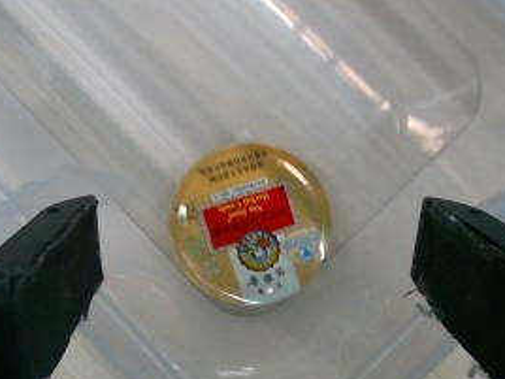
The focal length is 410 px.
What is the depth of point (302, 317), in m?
0.20
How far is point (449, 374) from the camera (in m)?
0.20
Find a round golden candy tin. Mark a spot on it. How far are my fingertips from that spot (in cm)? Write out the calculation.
Where the fingertips would meet: at (254, 217), depth ≈ 11.2 cm
Round golden candy tin: at (251, 210), depth ≈ 17.2 cm
Ahead = object depth - fingertip depth = 17.2 - 11.2 = 6.0 cm
Right of the fingertips ≈ 0.4 cm
Down from the fingertips ≈ 0.0 cm
Distance = √(ahead² + right² + down²) = √(6.0² + 0.4² + 0.0²) = 6.0 cm
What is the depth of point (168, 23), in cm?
20.2
